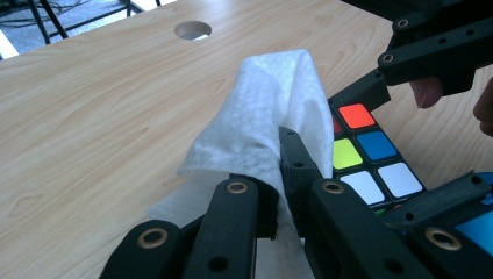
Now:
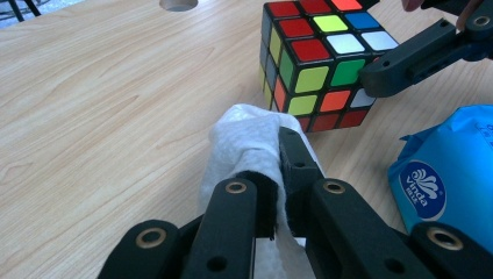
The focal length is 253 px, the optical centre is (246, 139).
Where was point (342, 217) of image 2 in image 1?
on the gripper
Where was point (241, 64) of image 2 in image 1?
hidden
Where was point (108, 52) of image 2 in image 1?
[122, 80]
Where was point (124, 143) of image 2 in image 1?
[132, 178]
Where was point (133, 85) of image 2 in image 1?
[144, 116]
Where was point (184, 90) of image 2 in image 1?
[193, 123]
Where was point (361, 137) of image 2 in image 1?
hidden
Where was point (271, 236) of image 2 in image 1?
on the gripper
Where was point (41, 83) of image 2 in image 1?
[56, 110]
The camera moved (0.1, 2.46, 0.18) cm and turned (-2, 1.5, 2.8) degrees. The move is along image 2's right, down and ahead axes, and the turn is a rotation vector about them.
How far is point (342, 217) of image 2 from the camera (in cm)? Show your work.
Match in image 1: it moves with the camera, so can't triangulate
Estimated depth ≈ 5.7 cm
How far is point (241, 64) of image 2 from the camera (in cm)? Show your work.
Match in image 1: hidden, so can't triangulate
Estimated depth ≈ 25.7 cm
